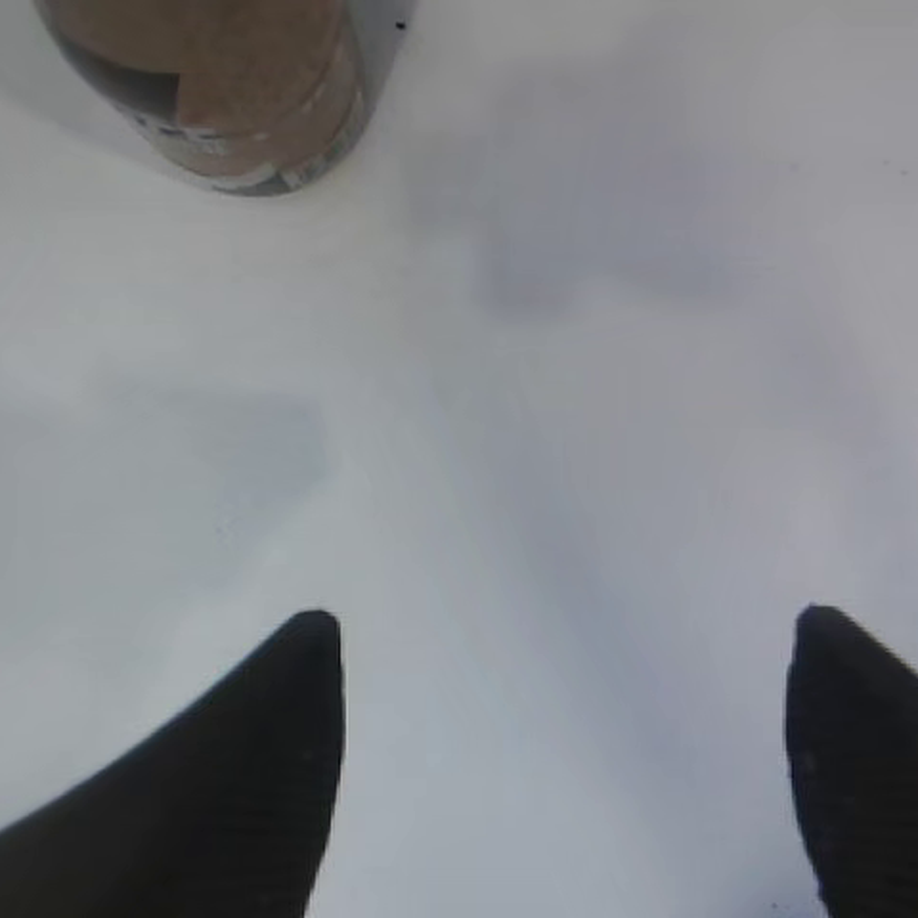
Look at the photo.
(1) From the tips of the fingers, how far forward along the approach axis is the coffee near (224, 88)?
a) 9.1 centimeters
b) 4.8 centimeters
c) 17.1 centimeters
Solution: a
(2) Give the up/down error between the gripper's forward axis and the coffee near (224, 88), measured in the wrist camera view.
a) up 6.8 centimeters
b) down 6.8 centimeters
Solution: a
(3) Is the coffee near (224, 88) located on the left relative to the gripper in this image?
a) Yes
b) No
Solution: a
